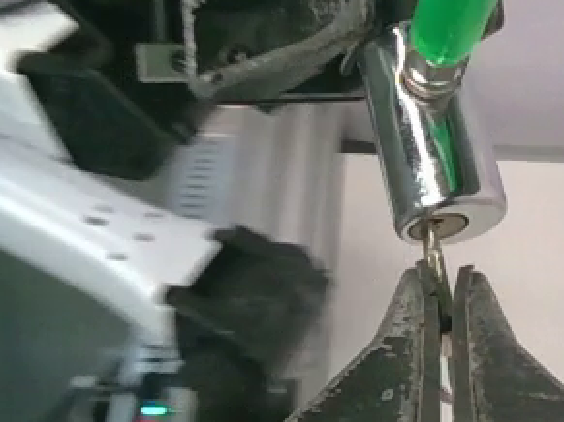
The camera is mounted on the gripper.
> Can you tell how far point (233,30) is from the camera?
Around 21.7 cm.
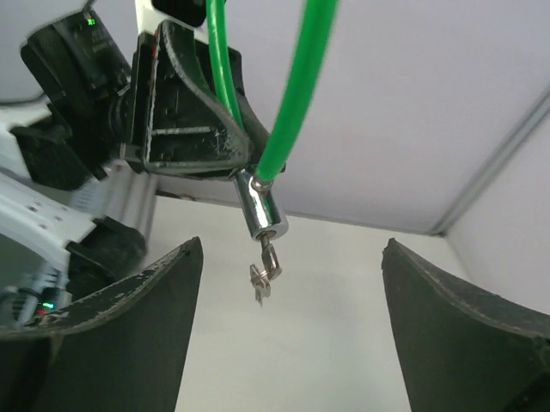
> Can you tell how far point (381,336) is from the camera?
Around 64.9 cm.
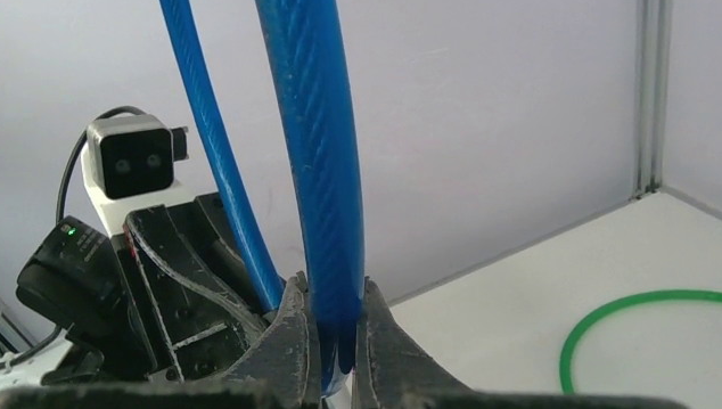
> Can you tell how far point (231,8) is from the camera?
Around 58.4 cm.
